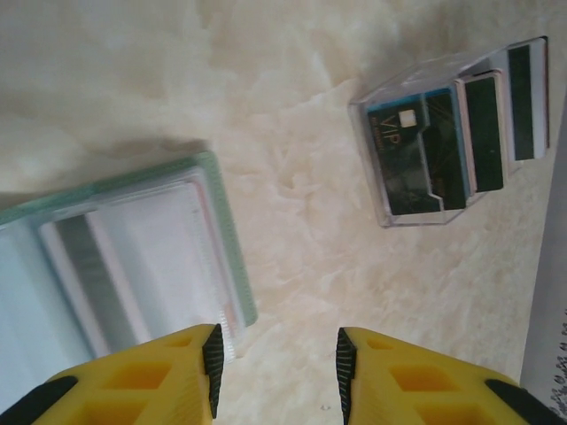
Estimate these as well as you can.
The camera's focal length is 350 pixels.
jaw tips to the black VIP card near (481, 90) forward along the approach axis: 17.6 centimetres.
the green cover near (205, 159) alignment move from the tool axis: 3.9 centimetres left / 1.8 centimetres up.
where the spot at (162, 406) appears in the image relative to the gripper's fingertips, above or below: Below.
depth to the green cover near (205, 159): 18.4 centimetres.
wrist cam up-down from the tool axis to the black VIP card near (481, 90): 4.6 centimetres up.
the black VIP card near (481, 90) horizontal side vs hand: Right.
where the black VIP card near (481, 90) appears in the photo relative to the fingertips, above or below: Above.
